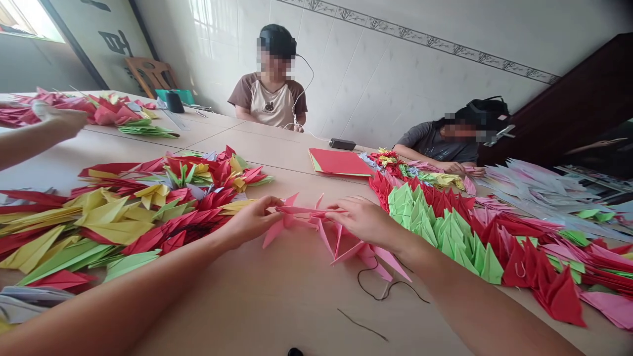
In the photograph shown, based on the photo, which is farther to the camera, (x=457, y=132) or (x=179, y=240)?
(x=457, y=132)

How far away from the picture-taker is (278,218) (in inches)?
10.85

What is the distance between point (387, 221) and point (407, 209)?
0.767 feet

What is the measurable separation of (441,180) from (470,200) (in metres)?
0.176

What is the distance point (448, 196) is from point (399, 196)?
216 millimetres

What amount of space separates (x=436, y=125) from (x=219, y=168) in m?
1.311

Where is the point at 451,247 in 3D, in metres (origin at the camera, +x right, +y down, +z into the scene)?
(0.310, 0.201, 0.344)

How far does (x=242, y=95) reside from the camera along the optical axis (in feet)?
3.067

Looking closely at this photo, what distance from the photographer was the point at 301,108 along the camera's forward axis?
1.109 meters

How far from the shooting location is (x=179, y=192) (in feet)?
0.971

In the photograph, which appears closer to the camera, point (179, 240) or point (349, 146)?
point (179, 240)

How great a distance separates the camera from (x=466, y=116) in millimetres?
873

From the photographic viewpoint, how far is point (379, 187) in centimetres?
51.2

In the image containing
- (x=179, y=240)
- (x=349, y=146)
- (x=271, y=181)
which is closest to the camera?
(x=179, y=240)

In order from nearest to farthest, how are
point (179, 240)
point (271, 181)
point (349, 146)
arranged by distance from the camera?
1. point (179, 240)
2. point (271, 181)
3. point (349, 146)

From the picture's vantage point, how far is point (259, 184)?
428 mm

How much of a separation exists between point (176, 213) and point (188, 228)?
0.169ft

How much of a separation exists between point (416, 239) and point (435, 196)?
15.15 inches

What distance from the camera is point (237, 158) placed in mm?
465

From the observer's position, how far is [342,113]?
1752 millimetres

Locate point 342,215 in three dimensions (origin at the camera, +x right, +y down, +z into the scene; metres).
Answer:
(0.052, 0.079, 0.256)

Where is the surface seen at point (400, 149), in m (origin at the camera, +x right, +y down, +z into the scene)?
(0.561, -0.239, 0.976)
